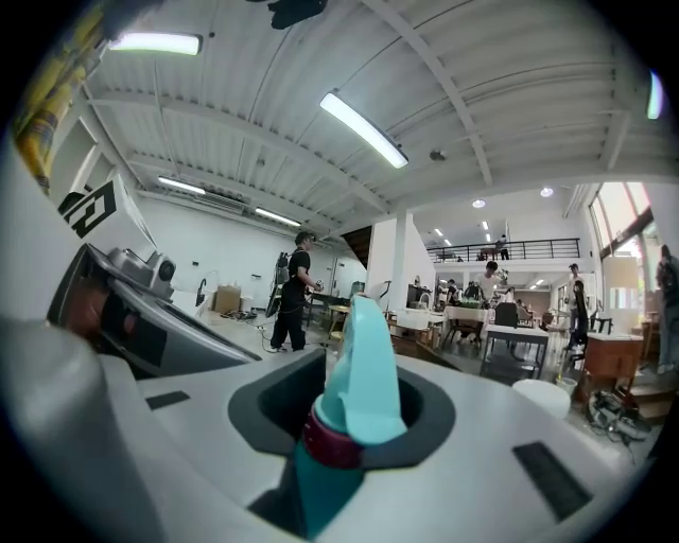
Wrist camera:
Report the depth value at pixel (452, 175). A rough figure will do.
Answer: From the lens, pixel (452, 175) is about 2.0 m away.
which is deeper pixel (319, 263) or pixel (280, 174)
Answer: Of pixel (319, 263) and pixel (280, 174), the one farther from the camera is pixel (319, 263).
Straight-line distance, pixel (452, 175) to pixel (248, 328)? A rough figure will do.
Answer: Pixel (452, 175) and pixel (248, 328) are 4.5 m apart.
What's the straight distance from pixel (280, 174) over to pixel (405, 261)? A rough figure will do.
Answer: A string stretched from pixel (280, 174) to pixel (405, 261) would measure 2.8 m.
